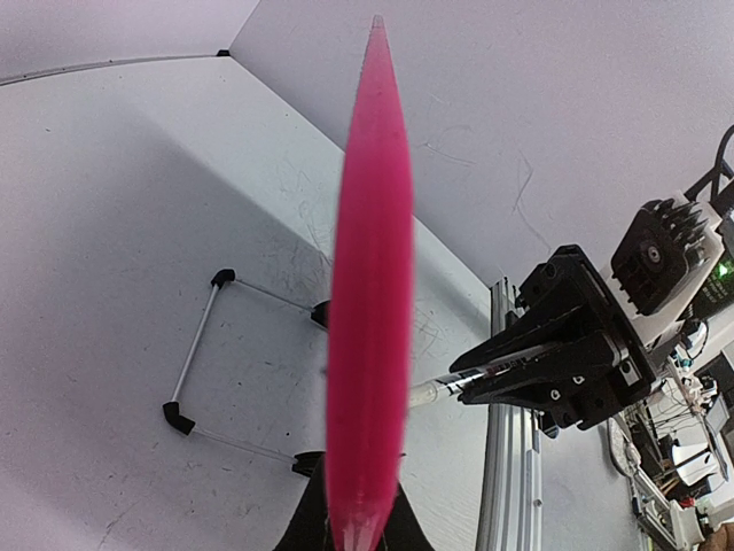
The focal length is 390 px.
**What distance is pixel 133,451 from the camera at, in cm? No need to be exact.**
20 centimetres

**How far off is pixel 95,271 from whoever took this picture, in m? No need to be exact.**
0.26 metres

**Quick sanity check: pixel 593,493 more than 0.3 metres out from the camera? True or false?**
true

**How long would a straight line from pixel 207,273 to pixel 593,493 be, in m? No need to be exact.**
0.70 metres

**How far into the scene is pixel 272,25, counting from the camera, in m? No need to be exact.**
0.66 metres

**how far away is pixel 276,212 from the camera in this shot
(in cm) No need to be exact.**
46 centimetres

